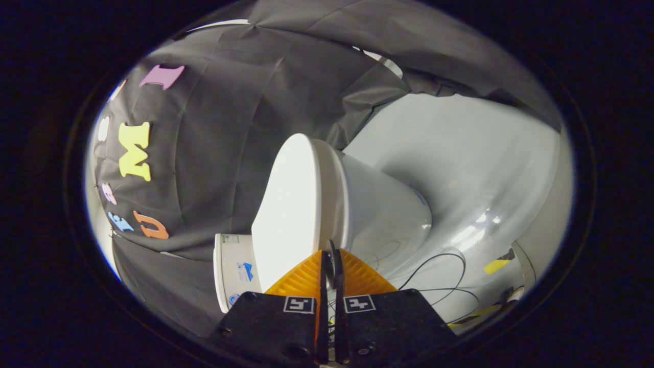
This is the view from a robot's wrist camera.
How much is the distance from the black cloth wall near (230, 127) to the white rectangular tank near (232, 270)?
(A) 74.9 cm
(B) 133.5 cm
A
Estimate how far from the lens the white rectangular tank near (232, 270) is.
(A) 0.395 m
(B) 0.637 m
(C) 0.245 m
A
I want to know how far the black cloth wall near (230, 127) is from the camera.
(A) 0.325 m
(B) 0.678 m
B
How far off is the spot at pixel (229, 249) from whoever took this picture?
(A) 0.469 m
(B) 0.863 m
A
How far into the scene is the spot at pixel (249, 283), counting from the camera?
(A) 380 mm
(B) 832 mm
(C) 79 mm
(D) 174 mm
A
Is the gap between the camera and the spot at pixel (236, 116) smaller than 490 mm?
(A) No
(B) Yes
A
